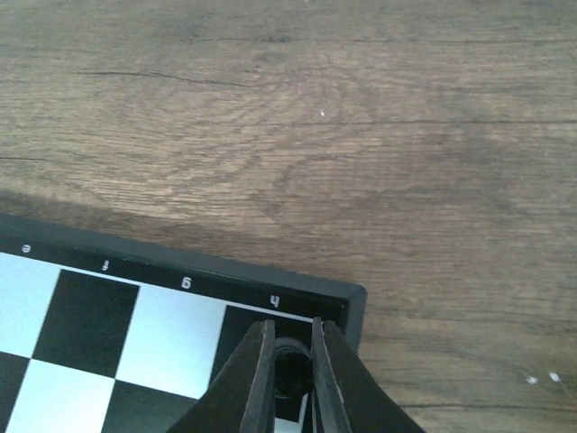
Question: Less than 4 inches between the lens and the spot at pixel x=439, y=43?
Answer: nope

Question: Less than 3 inches between the lens and the spot at pixel x=154, y=160?
Answer: nope

Question: Less than 20 inches between the lens and the spot at pixel x=559, y=26?
Answer: yep

Question: Less than 13 inches between the lens and the spot at pixel x=243, y=32?
Answer: yep

Question: Less than 2.2 inches between the lens and the spot at pixel x=500, y=251?
Answer: nope

Question: Less than 12 inches between the lens and the spot at pixel x=418, y=391?
Answer: yep

Question: For this image, determine the depth of the spot at pixel x=411, y=96.
Answer: 6.0 inches

Question: Straight-line distance, the spot at pixel x=154, y=160 to the spot at pixel x=243, y=32?
Answer: 2.9 inches

